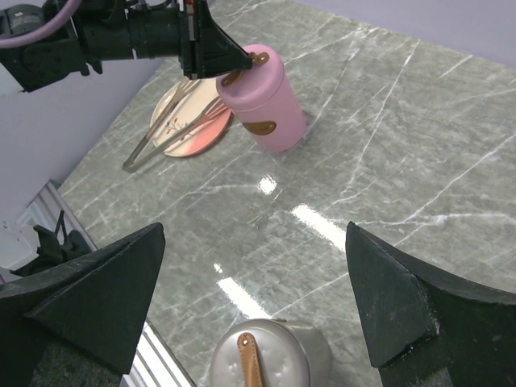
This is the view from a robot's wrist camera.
required lateral move for the tan leather strap at pixel (246, 342): Left
fingertip distance (the canister at pixel (259, 94)): 34 cm
axial distance tip to the tan leather strap at pixel (246, 342): 1 cm
